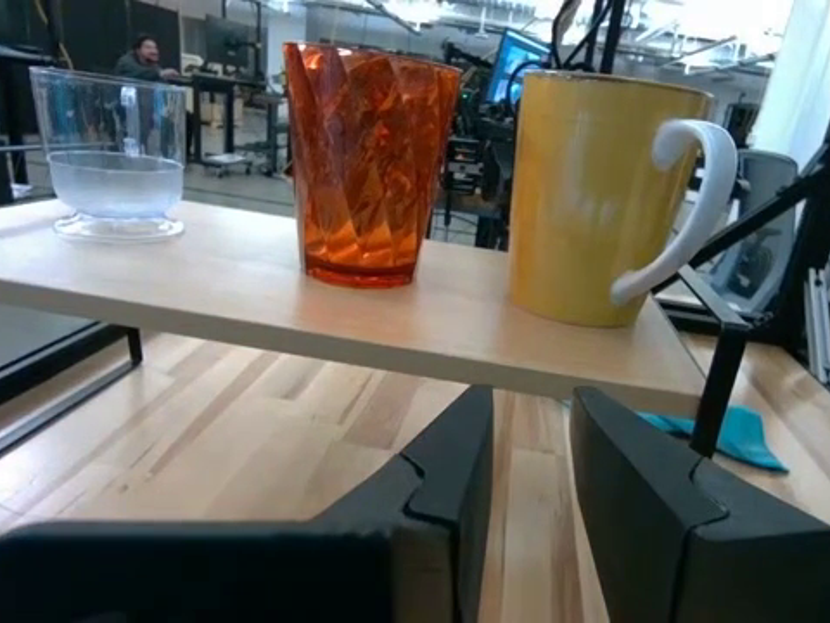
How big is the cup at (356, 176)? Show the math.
Actual size ≈ 11.6 cm
Edges: (343, 284), (373, 51)
Size in pixels = sqrt((373 - 343)^2 + (284 - 51)^2) = 235 px
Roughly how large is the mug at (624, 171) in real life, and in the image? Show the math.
Actual size ≈ 11.9 cm
Edges: (612, 326), (632, 81)
Size in pixels = sqrt((632 - 612)^2 + (326 - 81)^2) = 246 px
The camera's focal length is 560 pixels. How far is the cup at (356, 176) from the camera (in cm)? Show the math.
Distance from the camera = focal length * actual size / size in pixels = 560 * 11.6 / 235 = 27.6 cm
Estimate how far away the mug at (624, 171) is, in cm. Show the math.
Distance from the camera = focal length * actual size / size in pixels = 560 * 11.9 / 246 = 27.1 cm
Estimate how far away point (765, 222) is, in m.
0.708
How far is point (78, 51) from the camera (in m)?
3.744
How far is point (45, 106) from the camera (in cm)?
28.8
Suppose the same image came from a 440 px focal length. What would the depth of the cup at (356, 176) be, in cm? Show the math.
Distance from the camera = focal length * actual size / size in pixels = 440 * 11.6 / 235 = 21.7 cm
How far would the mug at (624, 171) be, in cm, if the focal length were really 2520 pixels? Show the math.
Distance from the camera = focal length * actual size / size in pixels = 2520 * 11.9 / 246 = 121.9 cm
